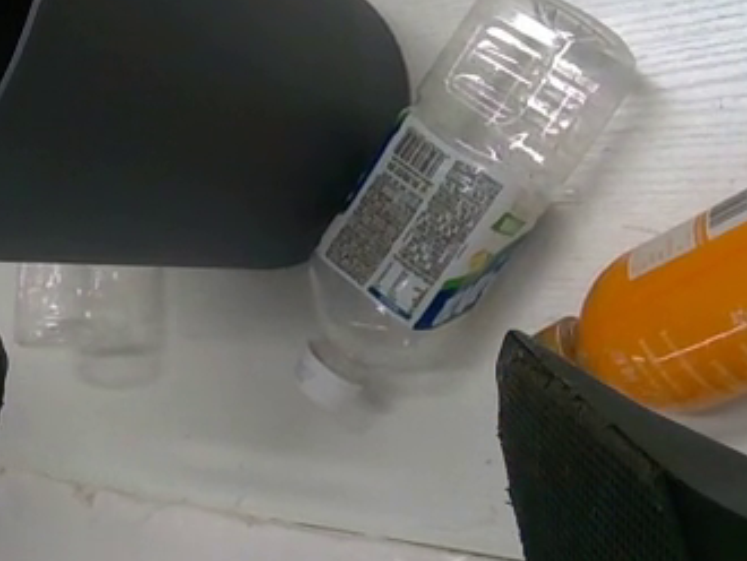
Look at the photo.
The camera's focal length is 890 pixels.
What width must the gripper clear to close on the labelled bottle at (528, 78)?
2.6in

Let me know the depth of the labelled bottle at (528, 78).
13.5in

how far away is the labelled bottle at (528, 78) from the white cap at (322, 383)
6.2in

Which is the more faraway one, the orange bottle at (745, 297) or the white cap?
the white cap

